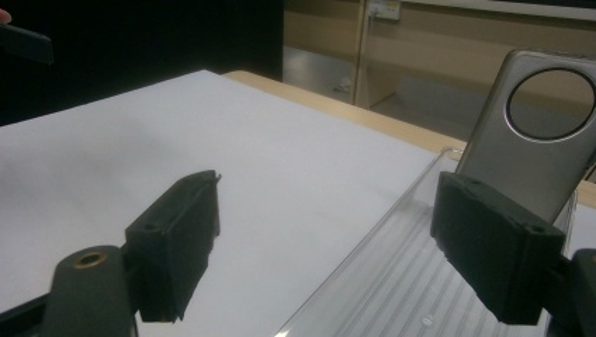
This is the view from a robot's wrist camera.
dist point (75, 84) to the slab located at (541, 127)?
2.401 m
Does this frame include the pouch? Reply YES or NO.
NO
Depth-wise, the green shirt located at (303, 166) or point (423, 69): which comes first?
The camera can't see the green shirt from here.
